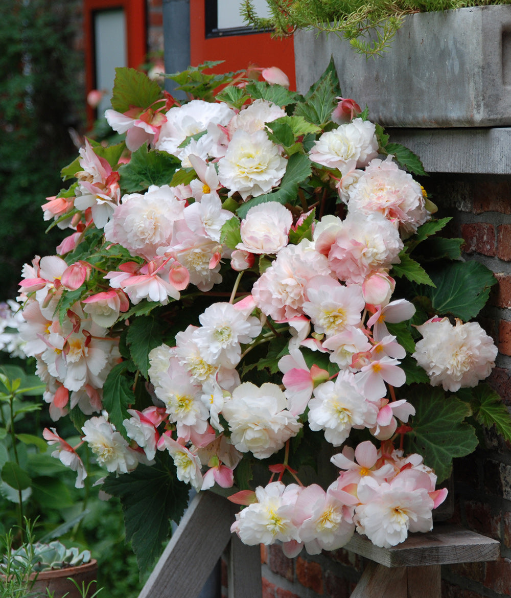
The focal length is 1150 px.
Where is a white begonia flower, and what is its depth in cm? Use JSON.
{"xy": [455, 353], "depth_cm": 127.4}
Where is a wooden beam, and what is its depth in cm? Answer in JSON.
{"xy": [431, 548], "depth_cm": 130.5}
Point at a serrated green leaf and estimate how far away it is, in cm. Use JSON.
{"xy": [148, 506], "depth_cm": 145.0}
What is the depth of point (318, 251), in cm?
124.7
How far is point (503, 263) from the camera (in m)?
1.384
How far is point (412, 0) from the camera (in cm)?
133.7
